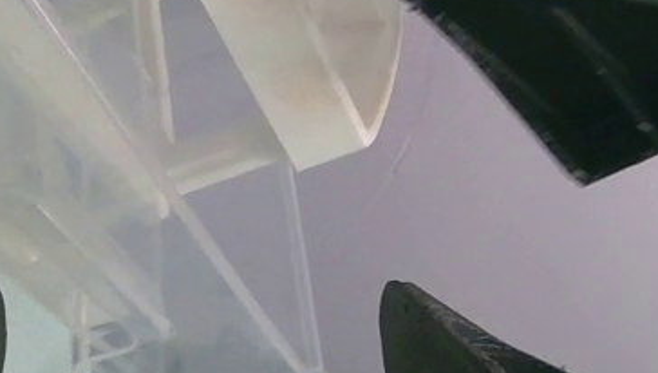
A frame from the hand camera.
Input: Report the depth value at the spot at pixel [391, 276]. [centimetres] A rough figure will do.
Output: 65
Input: Distance of the spot at pixel [611, 359] from camera < 100 cm?
Output: yes
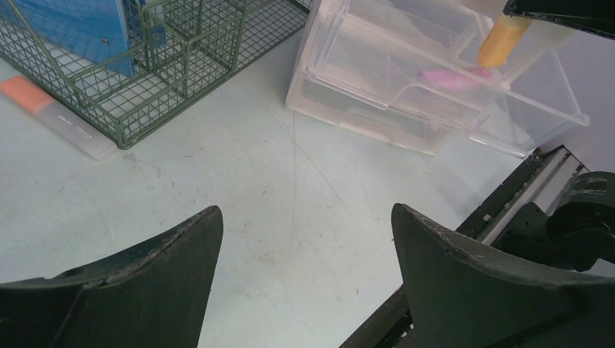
Input: Report the depth value at the spot at pixel [532, 145]. [centimetres] A rough figure will do.
Output: 29
Input: Distance of the spot at pixel [229, 105] from camera < 17 cm?
Output: no
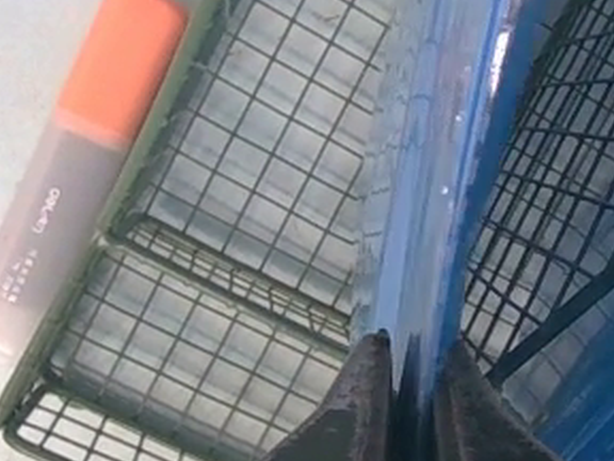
Input: Report the depth value at the spot at pixel [380, 391]. [centimetres] A rough figure will do.
Output: 12
Input: Distance of the spot at pixel [350, 410] from camera < 20 cm?
Output: yes
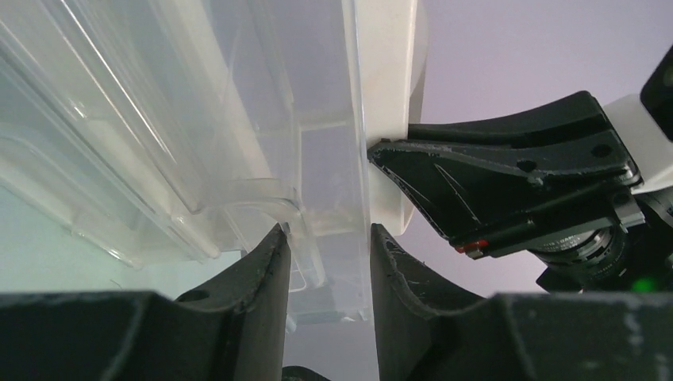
Input: Report the depth value at the spot at pixel [565, 193]. [centimetres] A rough figure will do.
Output: 17
Input: Distance of the spot at pixel [190, 141] from camera < 11 cm?
Output: no
